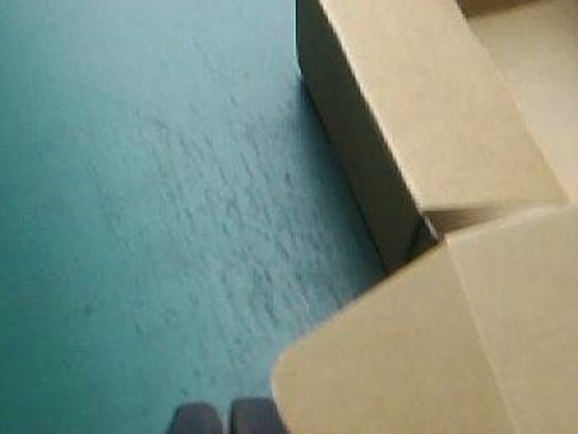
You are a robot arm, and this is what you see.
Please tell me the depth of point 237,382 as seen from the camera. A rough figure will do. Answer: Roughly 46cm from the viewpoint.
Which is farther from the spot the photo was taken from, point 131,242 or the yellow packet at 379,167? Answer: I can't spot any yellow packet.
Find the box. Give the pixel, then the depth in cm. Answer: 565,337, 39cm
